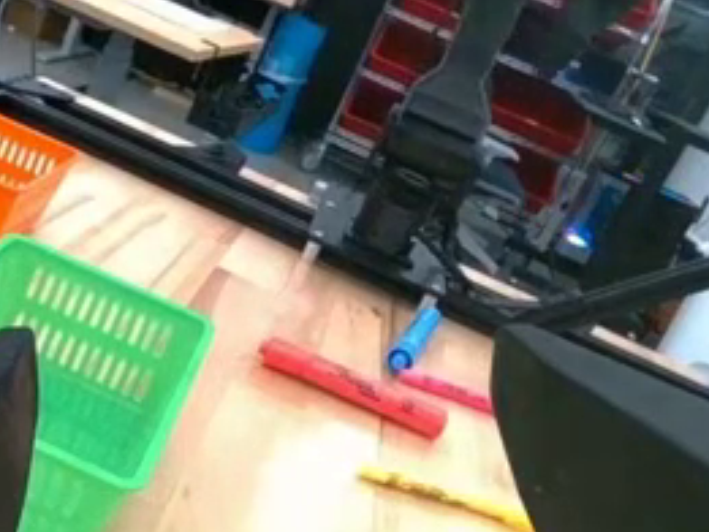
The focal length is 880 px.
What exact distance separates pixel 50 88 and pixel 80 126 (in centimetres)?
8.2

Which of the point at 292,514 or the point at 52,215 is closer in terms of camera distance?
the point at 292,514

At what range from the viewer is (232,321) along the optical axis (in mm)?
587

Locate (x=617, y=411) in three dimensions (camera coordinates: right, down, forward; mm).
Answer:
(24, 13, 88)

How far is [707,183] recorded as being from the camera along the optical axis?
4.308 metres

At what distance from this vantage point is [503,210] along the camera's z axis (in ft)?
15.883

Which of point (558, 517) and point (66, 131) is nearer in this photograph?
point (558, 517)

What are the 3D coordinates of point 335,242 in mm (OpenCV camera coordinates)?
(-20, -21, 775)

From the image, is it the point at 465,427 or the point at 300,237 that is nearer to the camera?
the point at 465,427

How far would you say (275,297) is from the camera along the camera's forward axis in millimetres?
660

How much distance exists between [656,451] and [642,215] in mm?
4397

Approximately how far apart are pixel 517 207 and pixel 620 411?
481.2cm

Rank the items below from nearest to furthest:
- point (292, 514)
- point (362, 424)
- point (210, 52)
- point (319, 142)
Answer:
point (292, 514) → point (362, 424) → point (210, 52) → point (319, 142)

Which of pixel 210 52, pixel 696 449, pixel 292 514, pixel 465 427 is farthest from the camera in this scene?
pixel 210 52

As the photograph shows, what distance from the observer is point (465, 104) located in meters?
0.735

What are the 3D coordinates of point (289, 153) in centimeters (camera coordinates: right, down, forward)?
(-38.4, -64.2, 499.1)

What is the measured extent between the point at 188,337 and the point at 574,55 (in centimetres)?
30.7

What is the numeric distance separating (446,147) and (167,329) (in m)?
0.377

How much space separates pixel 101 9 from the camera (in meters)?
1.944

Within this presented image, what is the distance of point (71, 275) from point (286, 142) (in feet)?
15.481

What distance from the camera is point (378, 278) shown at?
779 mm

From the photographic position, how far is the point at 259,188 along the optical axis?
0.827 meters

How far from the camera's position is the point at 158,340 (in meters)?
0.429
